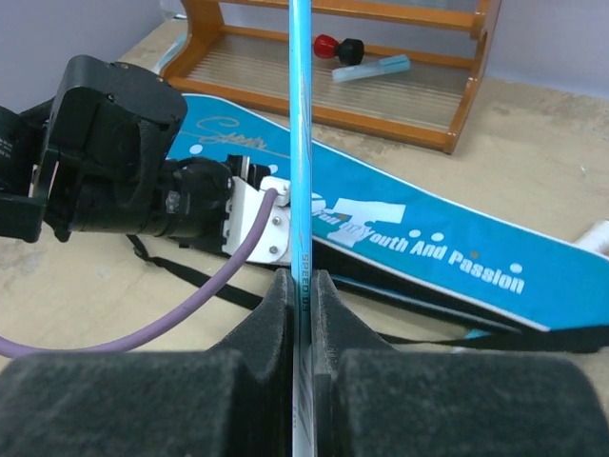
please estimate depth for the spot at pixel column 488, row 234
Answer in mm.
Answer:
I'd say 422 millimeters.
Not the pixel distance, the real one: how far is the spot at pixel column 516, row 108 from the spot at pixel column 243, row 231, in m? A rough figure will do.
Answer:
I get 0.46 meters.
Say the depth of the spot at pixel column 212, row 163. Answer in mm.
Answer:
That's 324 millimeters.
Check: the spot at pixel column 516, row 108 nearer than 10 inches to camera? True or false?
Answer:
False.
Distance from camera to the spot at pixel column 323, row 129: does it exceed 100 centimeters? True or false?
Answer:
False.
